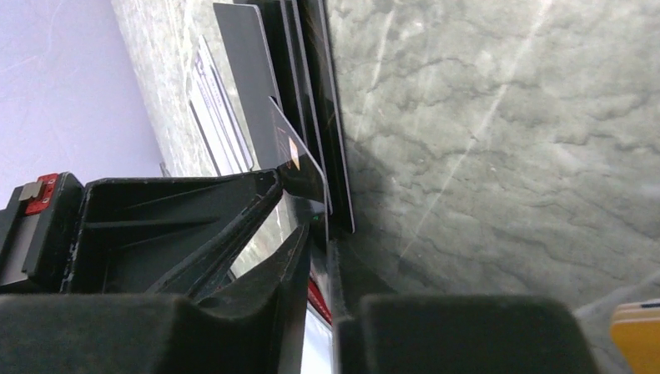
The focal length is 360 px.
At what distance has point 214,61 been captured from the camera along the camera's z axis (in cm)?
21.6

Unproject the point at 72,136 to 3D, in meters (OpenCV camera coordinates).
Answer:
(-0.423, -0.083, 0.592)

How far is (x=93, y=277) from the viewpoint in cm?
13.3

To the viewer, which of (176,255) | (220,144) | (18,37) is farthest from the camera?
(18,37)

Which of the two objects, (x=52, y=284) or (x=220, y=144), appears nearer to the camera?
(x=52, y=284)

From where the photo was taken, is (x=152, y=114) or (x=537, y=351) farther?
(x=152, y=114)

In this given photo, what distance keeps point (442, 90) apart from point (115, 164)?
2.303 ft

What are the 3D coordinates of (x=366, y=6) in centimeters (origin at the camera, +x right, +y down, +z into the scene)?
(1.0, -4.7, 9.4)

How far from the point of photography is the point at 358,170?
12.4 cm

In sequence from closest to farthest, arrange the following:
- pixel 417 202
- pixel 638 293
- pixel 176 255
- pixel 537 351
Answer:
pixel 537 351 < pixel 638 293 < pixel 417 202 < pixel 176 255

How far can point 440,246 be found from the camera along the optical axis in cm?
10.2

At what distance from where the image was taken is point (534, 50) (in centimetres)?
6.3

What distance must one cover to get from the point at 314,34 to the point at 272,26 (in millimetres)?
23

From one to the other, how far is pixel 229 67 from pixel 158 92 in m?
0.30

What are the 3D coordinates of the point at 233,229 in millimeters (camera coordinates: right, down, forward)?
(-40, 18, 151)

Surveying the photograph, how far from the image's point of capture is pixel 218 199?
0.16m

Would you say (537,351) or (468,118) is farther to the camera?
(468,118)

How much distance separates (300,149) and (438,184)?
61mm

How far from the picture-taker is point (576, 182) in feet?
0.21

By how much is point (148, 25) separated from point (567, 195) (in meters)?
0.39

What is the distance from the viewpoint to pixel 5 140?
0.55 meters

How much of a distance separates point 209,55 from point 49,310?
211 mm

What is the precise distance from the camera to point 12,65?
51.2 centimetres
